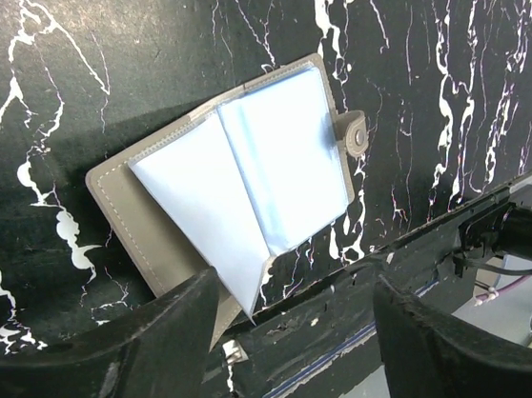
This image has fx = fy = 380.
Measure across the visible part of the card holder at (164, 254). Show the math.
Real size ≈ 9.7 cm
Opposite edges: (198, 108), (287, 250)
Size in pixels = √((287 − 198)² + (250 − 108)²) = 168 px
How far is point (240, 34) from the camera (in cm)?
19.1
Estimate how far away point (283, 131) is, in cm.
20.8
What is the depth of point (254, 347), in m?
0.26
